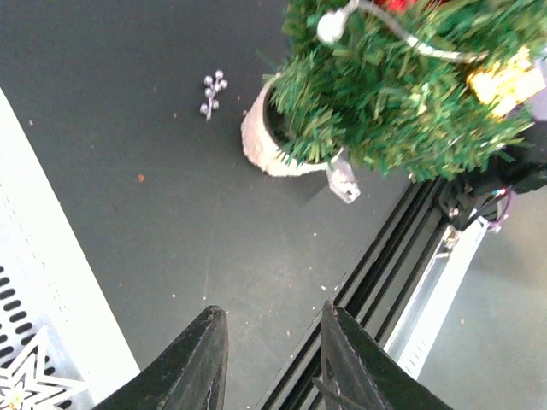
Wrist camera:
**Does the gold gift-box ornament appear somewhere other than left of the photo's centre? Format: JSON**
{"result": "yes"}

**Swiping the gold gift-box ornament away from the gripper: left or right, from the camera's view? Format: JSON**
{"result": "right"}

